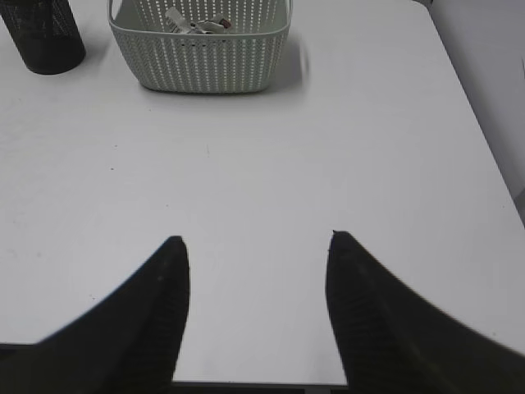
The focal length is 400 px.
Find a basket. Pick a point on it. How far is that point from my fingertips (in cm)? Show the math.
Where the fingertips would meet: pixel (261, 266), depth ≈ 12.1 cm
Basket: pixel (205, 61), depth ≈ 45.3 cm
Ahead = object depth - fingertip depth = 45.3 - 12.1 = 33.2 cm
Right of the fingertips ≈ -6.6 cm
Down from the fingertips ≈ -16.0 cm
Straight-line distance = sqrt(ahead^2 + right^2 + down^2) = sqrt(33.2^2 + (-6.6)^2 + (-16.0)^2) = 37.4 cm
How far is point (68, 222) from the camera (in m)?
0.39
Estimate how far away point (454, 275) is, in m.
0.36
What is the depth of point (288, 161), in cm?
43.8
